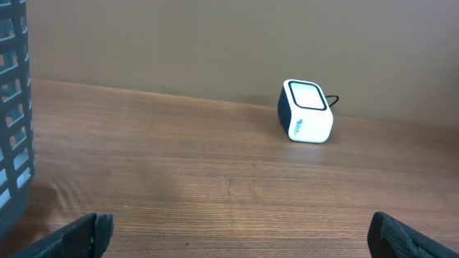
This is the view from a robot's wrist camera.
In the photo, the grey basket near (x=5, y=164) is found to the left of the gripper.
The z-distance from the camera to the grey basket is 22.3 centimeters.
